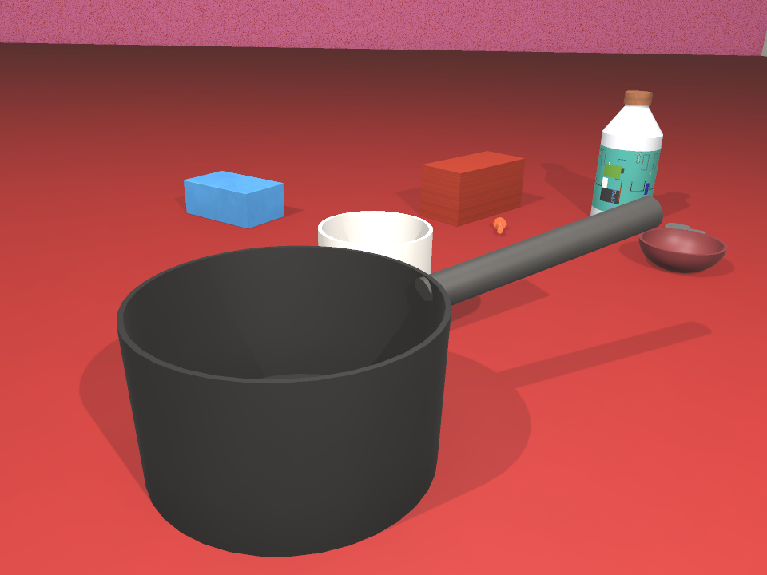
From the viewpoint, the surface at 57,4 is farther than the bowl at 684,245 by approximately 120.3 inches.
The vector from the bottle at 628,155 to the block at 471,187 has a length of 7.1 inches.
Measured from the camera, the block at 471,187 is 30.9 inches away.
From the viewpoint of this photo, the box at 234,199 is 29.9 inches away.
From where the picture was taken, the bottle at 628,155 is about 30.2 inches away.
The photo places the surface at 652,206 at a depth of 17.1 inches.
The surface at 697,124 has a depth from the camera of 60.1 inches.
